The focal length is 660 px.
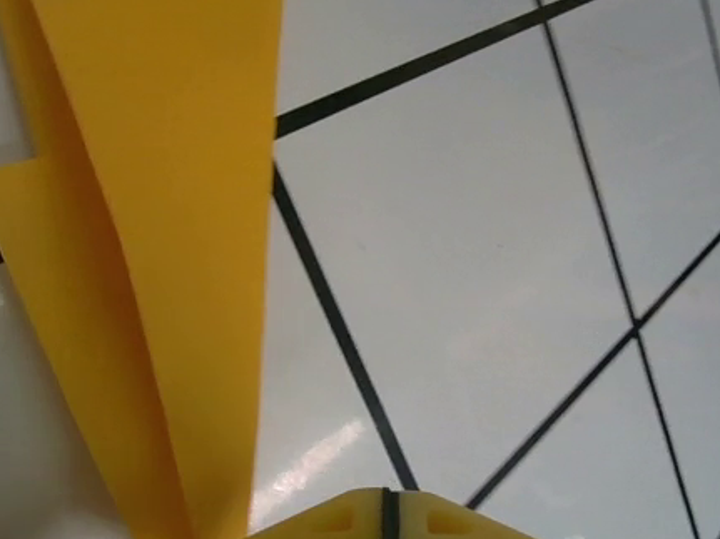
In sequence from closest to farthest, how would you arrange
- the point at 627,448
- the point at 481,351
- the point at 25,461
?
the point at 25,461 → the point at 481,351 → the point at 627,448

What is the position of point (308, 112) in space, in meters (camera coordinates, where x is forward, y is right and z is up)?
(0.134, -0.010, 0.032)

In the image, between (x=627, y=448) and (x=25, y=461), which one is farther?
(x=627, y=448)

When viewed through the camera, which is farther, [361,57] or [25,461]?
[361,57]

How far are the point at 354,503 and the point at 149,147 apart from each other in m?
0.068

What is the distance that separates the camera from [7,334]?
10.0 centimetres

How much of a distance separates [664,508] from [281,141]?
0.179 m

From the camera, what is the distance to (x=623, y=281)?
204mm

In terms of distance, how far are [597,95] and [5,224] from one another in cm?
16.4

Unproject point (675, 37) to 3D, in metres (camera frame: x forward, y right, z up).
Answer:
(0.228, 0.111, 0.081)

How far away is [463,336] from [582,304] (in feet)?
0.164

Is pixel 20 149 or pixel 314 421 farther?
pixel 314 421

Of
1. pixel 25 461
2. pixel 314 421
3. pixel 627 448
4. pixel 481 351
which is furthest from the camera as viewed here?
pixel 627 448

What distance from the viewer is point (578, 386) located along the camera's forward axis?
0.617 feet

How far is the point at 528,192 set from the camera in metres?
0.176

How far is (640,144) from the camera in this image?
8.33 inches

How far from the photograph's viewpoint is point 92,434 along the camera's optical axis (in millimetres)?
106

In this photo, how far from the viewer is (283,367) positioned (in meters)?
0.129

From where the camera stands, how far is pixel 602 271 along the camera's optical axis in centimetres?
19.7

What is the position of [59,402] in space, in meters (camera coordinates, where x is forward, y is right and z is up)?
(0.104, -0.047, -0.021)

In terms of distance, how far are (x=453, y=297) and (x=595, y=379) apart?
0.064 m

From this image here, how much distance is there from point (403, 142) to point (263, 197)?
1.56 inches

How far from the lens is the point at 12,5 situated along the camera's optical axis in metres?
0.101
